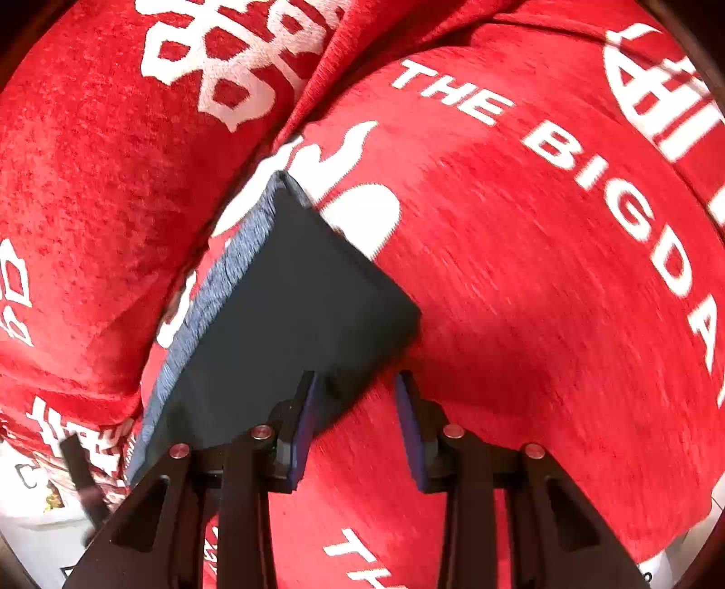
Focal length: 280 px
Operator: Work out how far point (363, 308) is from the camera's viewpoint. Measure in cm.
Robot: About 14.7 cm
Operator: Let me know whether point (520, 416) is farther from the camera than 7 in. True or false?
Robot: False
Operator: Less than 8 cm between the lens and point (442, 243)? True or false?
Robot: False
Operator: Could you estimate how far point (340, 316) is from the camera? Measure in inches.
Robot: About 5.9 in
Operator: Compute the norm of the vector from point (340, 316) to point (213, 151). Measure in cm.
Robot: About 18.5 cm
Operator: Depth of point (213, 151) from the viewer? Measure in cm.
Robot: About 19.0 cm
